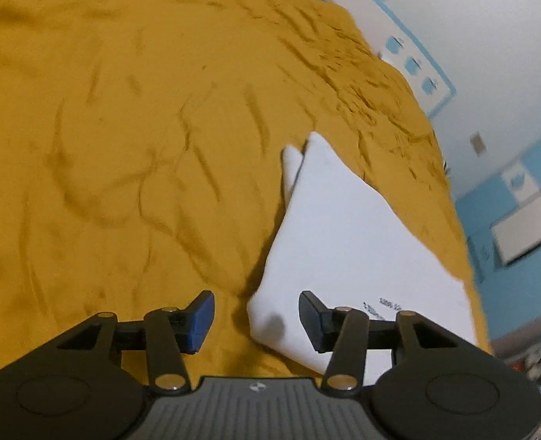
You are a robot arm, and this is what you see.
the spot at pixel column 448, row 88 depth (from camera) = 153.4 cm
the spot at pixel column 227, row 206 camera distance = 25.1 cm
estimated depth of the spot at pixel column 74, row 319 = 12.2 cm
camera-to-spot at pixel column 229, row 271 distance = 21.5 cm
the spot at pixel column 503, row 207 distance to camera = 166.3 cm
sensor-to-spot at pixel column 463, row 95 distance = 156.9 cm
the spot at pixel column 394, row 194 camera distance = 60.2 cm
